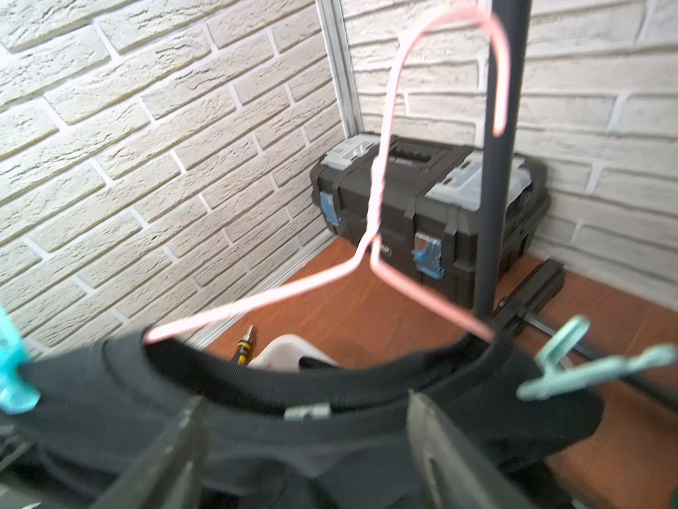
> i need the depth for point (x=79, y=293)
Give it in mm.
Somewhere near 488 millimetres.
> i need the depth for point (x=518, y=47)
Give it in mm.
Somewhere near 203 millimetres.
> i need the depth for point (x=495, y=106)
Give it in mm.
Somewhere near 226 millimetres.
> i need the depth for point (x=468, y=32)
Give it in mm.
Somewhere near 460 millimetres.
